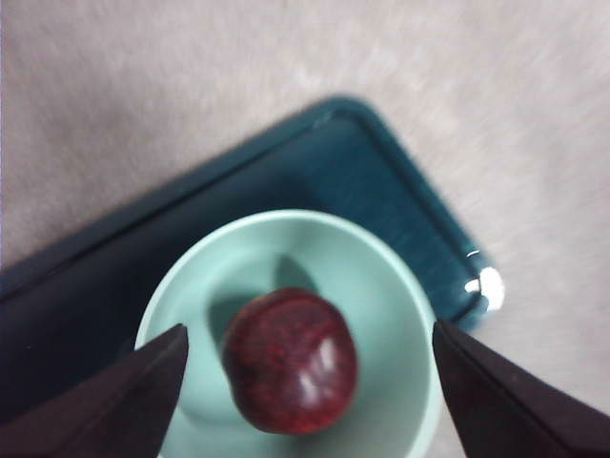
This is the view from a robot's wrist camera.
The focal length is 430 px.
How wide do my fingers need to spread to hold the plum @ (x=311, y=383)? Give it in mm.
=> 53 millimetres.
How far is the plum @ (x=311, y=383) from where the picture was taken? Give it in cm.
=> 16.6 centimetres.
